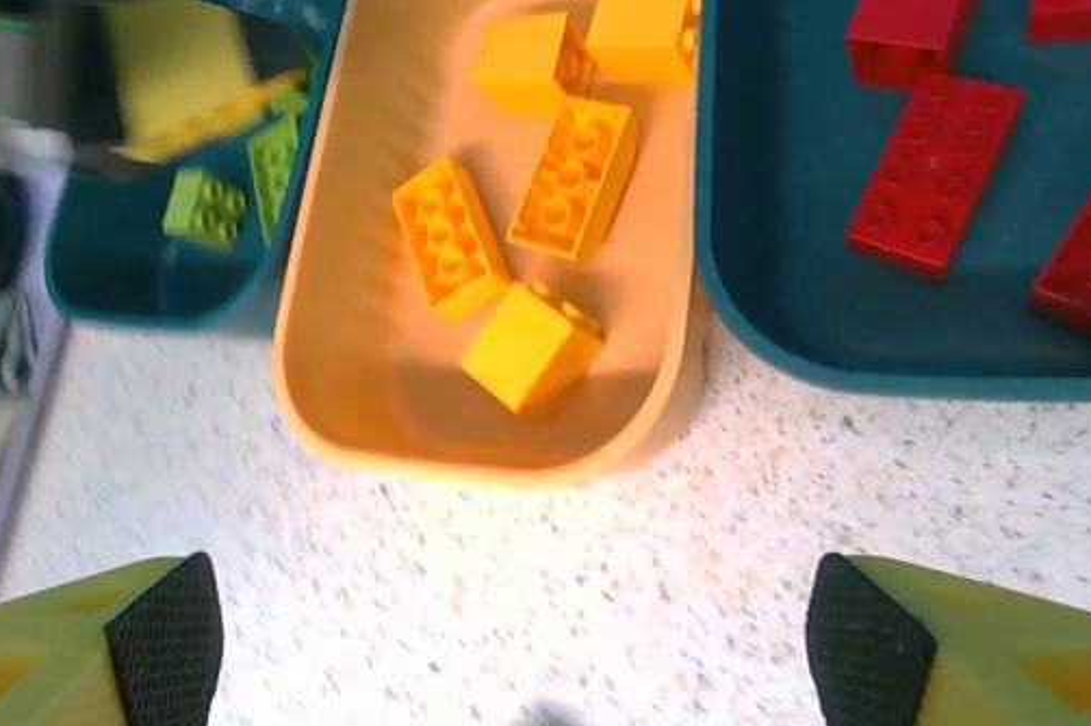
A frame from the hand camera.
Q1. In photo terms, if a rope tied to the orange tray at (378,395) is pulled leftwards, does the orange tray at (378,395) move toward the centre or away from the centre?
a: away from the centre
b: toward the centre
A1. a

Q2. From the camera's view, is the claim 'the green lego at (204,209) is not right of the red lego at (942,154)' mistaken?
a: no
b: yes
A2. a

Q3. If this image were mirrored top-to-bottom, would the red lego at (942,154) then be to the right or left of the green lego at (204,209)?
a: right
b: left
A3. a

